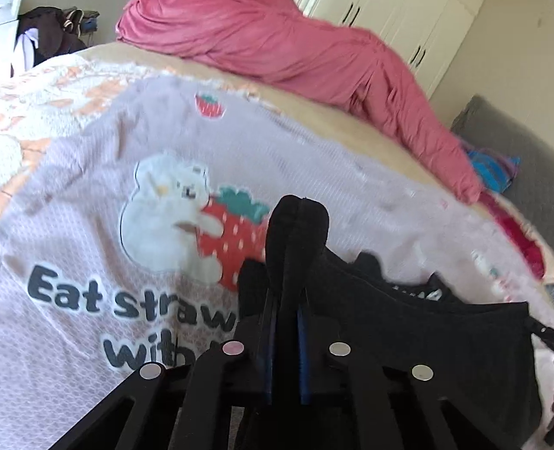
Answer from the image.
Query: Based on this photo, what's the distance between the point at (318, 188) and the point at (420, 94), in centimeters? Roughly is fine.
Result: About 102 cm
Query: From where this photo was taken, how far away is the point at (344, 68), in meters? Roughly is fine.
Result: About 0.86 m
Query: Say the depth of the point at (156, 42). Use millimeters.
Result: About 711 mm
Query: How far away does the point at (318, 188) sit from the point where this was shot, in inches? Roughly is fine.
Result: About 14 in
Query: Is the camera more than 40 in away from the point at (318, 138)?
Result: No
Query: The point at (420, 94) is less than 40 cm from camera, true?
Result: No
